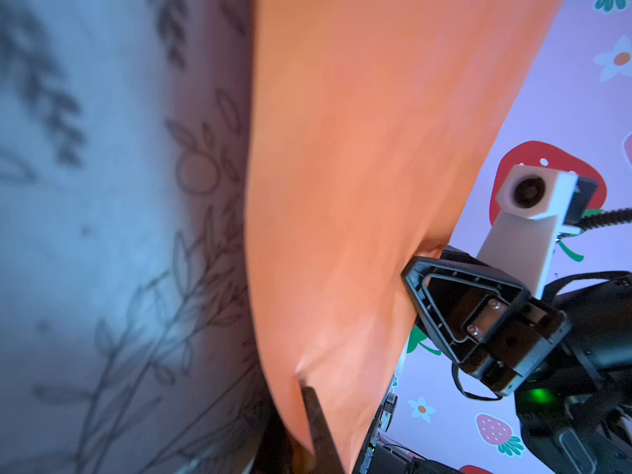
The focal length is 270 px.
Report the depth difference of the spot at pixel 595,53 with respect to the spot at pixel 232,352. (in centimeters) I'd say 44.5 cm.
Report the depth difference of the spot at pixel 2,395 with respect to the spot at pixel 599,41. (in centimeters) I'd say -47.8 cm.
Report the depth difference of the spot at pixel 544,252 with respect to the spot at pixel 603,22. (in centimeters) I'd say -30.8 cm.
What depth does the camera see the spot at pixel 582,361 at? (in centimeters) About 21.4 cm.
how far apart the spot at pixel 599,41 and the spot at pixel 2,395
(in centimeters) Around 77.4 cm.
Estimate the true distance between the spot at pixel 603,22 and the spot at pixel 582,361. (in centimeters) Approximately 58.3 cm.
